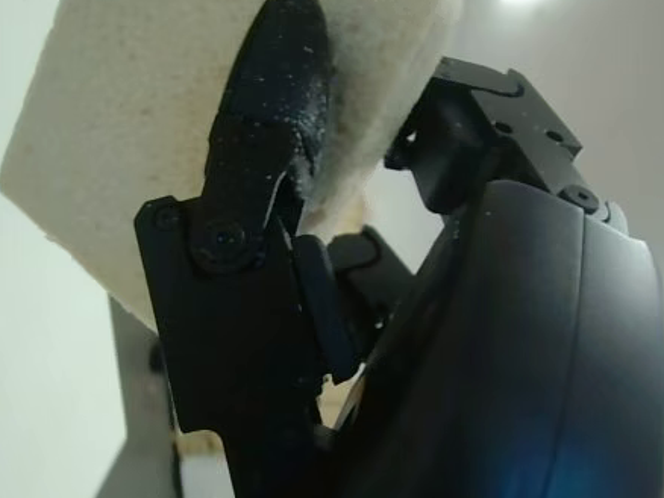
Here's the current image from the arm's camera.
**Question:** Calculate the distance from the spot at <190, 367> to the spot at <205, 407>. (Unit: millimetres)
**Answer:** 7mm

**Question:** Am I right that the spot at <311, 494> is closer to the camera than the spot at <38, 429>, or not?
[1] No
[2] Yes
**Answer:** [2] Yes

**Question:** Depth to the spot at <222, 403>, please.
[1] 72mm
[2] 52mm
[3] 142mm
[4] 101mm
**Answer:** [1] 72mm

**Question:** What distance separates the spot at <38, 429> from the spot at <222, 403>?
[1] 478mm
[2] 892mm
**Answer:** [1] 478mm

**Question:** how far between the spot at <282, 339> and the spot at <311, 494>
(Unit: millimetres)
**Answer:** 24mm

